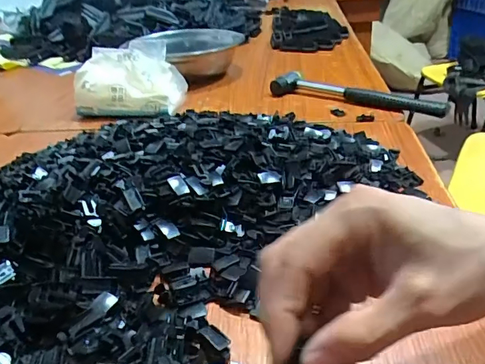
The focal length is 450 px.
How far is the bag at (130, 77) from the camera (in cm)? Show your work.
Opposite edges: (73, 82), (187, 82)
Physical span ≈ 15.4 cm
Span in the image = 187 - 73 = 114 px
Depth = focal length · physical span / span in the image = 450 · 15.4 / 114 = 60.8 cm
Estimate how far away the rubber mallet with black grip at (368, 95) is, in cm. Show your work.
Opposite edges: (270, 81), (450, 105)
Physical span ≈ 23.5 cm
Span in the image = √((450 - 270)² + (105 - 81)²) = 182 px
Depth = focal length · physical span / span in the image = 450 · 23.5 / 182 = 58.1 cm
